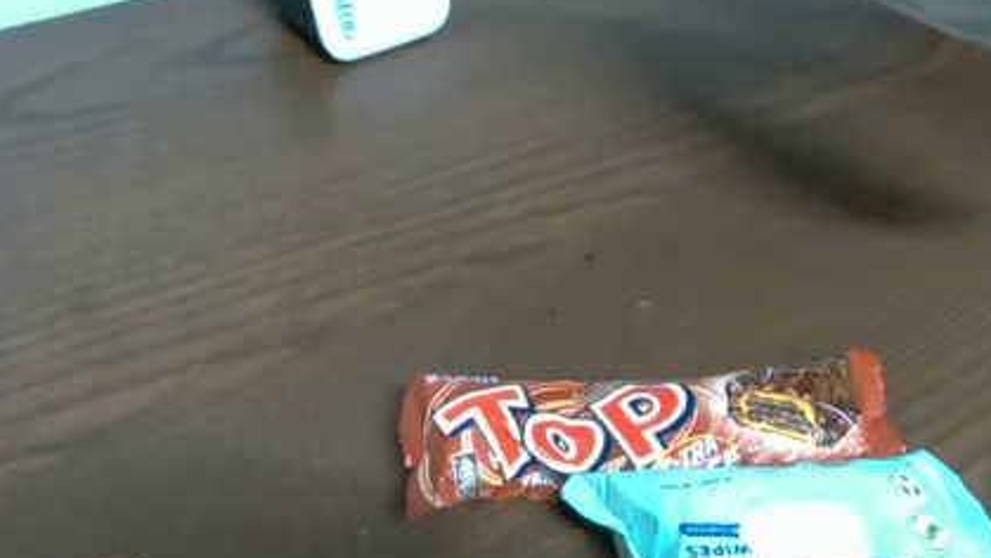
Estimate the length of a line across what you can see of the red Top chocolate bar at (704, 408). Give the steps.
Actual size: about 17.2 cm
Edge pixels: (402, 446), (883, 386)
Apparent size = sqrt((883 - 402)^2 + (446 - 386)^2) = 485 px
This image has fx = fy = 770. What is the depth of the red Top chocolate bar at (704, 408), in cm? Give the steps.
Depth = focal length * actual size / apparent size = 770 * 17.2 / 485 = 27.3 cm
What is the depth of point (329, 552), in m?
0.244
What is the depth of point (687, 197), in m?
0.369
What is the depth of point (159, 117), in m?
0.404
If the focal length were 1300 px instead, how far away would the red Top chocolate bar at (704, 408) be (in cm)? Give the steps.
Depth = focal length * actual size / apparent size = 1300 * 17.2 / 485 = 46.1 cm
